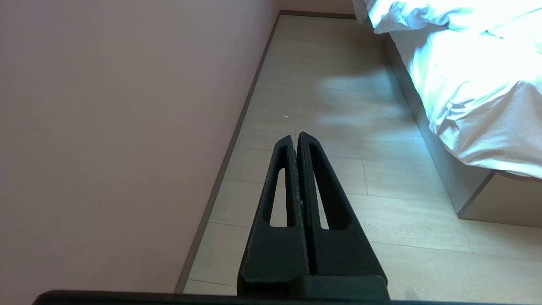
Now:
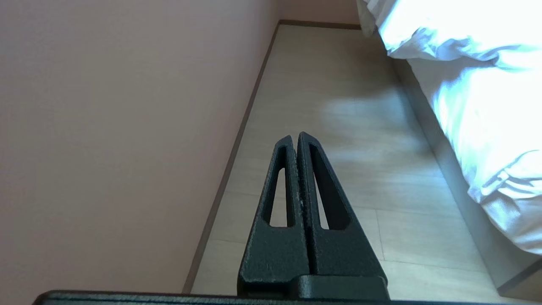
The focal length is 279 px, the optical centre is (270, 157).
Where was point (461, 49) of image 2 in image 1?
[424, 16]
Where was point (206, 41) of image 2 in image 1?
[223, 13]
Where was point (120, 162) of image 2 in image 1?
[172, 83]
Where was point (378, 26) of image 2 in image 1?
[368, 11]
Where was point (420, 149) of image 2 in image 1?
[403, 116]
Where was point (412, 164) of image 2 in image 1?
[396, 127]
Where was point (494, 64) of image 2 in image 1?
[448, 27]
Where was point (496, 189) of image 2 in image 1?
[445, 117]
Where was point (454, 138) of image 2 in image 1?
[422, 91]
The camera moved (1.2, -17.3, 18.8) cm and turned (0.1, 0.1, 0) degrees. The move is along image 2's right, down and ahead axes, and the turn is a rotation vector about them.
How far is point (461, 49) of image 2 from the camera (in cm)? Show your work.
Match in image 1: (424, 16)
Lens distortion: small
Without the rotation = (424, 16) rotated by (-0.1, -0.1, 0) degrees = (423, 17)
Disparity in x = 423 - 461 = -38 px
Pixels from centre = 423 - 270 = 153 px
Depth = (focal length * move right - pixels from centre * move ahead) / disparity = (279 * 1.2 - 153 * 18.8) / (-38) = (334.8 - 2876.4) / (-38) = -2541.6 / (-38) = 66.9 cm
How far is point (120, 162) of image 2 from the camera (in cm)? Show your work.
Match in image 1: (172, 83)
Lens distortion: small
Without the rotation = (172, 83) rotated by (-0.1, -0.1, 0) degrees = (171, 83)
Disparity in y = 83 - 162 = -79 px
Pixels from centre = 83 - 157 = -74 px
Depth = (focal length * move down - pixels from centre * move ahead) / disparity = (279 * (-17.3) - (-74) * 18.8) / (-79) = (-4826.7 - (-1391.2)) / (-79) = -3435.5 / (-79) = 43.5 cm
